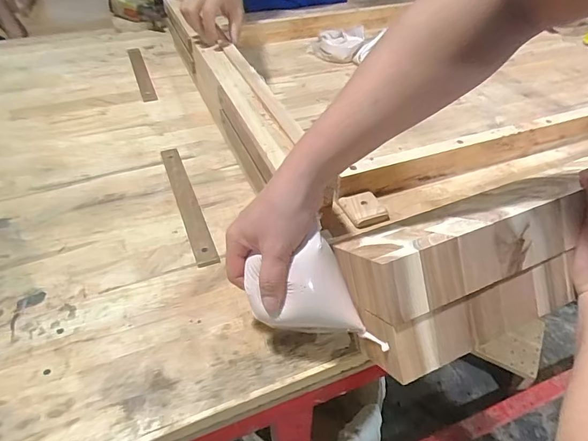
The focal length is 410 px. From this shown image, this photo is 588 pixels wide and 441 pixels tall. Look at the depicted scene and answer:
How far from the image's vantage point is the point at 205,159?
2.074ft

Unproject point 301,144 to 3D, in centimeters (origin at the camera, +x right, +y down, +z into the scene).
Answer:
(0.6, -6.1, 33.4)

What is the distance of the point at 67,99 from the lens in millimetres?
739

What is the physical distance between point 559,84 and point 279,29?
610 mm

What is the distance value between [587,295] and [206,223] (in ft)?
1.35

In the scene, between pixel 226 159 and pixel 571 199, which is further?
pixel 226 159

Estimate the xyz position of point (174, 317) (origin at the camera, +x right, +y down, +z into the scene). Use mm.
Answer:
(-123, 100, 426)

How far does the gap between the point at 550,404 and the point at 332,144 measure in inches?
48.51

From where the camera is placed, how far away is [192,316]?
1.401 ft

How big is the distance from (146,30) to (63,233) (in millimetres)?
657

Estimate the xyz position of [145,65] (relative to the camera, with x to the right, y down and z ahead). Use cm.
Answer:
(-31.0, -32.6, 86.4)

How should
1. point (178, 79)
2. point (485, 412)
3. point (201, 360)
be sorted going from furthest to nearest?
point (485, 412)
point (178, 79)
point (201, 360)

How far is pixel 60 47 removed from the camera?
2.913ft

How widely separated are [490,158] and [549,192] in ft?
0.81

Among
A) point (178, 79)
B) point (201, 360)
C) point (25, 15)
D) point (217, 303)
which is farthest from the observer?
point (25, 15)

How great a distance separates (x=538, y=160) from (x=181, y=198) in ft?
1.81

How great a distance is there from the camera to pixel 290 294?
13.84 inches

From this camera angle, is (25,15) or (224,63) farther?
(25,15)

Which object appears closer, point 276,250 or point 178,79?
point 276,250

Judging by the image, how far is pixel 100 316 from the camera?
426mm

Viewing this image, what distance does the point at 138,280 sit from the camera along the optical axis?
1.511 feet

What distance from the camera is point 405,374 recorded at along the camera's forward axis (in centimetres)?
32.8

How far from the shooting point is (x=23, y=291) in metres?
0.45
